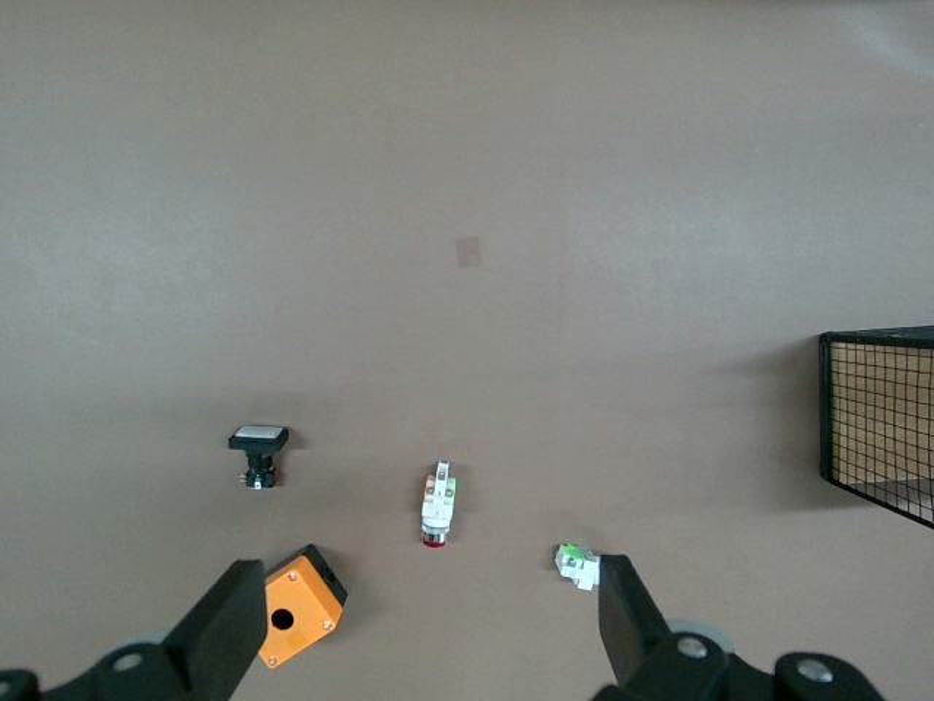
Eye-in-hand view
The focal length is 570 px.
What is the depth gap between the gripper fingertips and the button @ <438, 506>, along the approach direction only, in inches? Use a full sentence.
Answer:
To be level with the button @ <438, 506>, the gripper must still advance 15.0 in.
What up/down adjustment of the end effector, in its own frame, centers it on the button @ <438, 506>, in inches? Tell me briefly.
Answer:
You'd move 4.7 in down.
